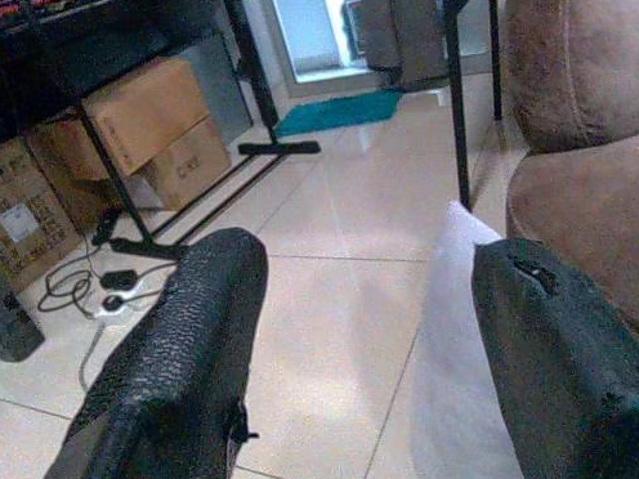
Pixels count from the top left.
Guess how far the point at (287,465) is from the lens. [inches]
About 33.1in.
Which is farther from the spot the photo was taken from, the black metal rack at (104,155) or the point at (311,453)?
The black metal rack at (104,155).
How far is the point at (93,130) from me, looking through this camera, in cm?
About 131.9cm.
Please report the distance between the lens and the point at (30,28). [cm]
About 122.7cm.
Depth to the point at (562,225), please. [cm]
About 56.2cm.
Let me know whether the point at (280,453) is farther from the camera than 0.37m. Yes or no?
Yes.
